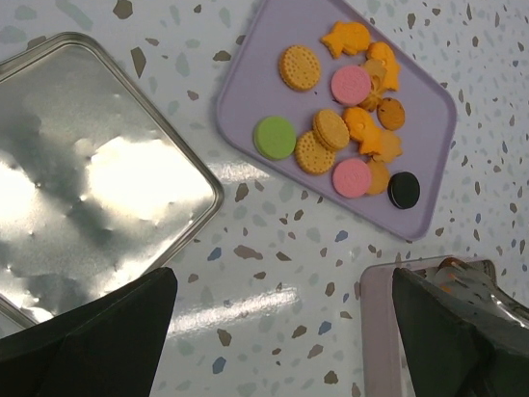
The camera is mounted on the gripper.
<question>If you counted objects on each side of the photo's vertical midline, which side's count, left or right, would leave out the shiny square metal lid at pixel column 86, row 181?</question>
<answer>right</answer>
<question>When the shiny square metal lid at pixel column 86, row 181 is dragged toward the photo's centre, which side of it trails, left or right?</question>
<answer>left</answer>
